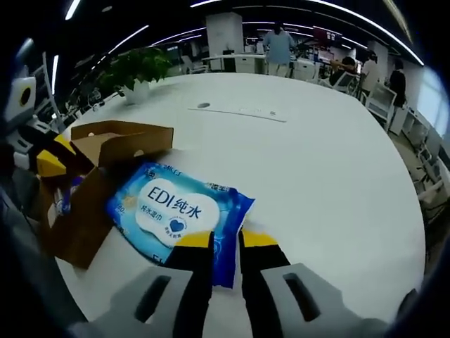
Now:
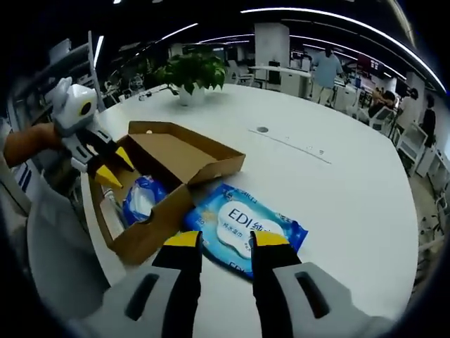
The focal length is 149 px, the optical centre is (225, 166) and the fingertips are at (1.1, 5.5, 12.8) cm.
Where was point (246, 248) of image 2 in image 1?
[167, 233]
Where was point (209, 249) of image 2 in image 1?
[130, 240]
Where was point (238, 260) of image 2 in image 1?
[160, 251]
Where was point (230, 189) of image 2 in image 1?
[152, 166]
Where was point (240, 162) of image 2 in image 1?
[169, 137]
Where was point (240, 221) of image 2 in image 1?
[160, 200]
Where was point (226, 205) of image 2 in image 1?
[146, 185]
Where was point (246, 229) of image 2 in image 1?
[167, 209]
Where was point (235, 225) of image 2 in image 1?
[154, 206]
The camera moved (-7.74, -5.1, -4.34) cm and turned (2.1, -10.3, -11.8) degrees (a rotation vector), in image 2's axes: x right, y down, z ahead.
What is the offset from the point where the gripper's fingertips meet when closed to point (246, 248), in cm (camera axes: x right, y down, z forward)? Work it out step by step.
Match in image 1: (167, 233)
Lens distortion: too large to triangulate
Depth by eye ≈ 18.5 cm
Right of the camera ≈ 2.9 cm
Down from the camera ≈ 11.5 cm
Offset = (right, down, depth) - fingertips = (2.9, 11.5, 18.5) - (1.1, 5.5, 12.8) = (1.8, 6.0, 5.7) cm
Is that point where the fingertips would close? no
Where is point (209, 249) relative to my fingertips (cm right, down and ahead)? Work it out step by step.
Match in image 1: (130, 240)
Lens distortion: too large to triangulate
Depth by eye ≈ 19.0 cm
Right of the camera ≈ -2.3 cm
Down from the camera ≈ 12.0 cm
Offset = (right, down, depth) - fingertips = (-2.3, 12.0, 19.0) - (1.1, 5.5, 12.8) = (-3.4, 6.5, 6.2) cm
Is that point where the fingertips would close? no
